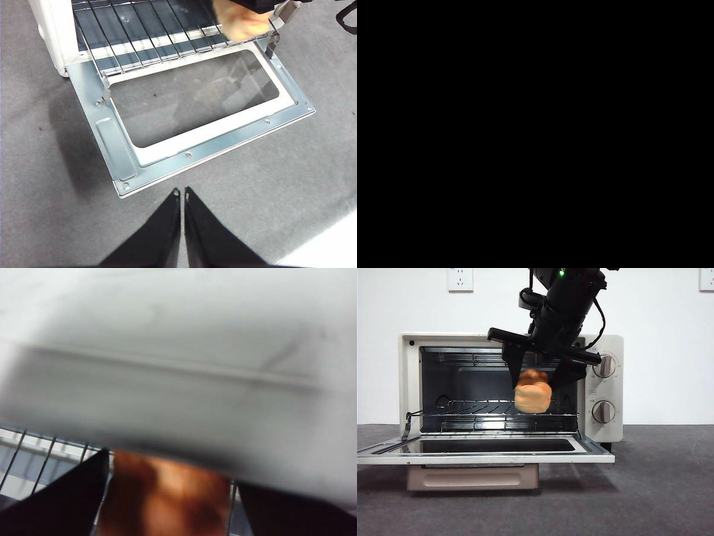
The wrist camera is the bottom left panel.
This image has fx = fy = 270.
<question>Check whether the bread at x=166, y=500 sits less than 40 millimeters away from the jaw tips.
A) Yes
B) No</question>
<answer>A) Yes</answer>
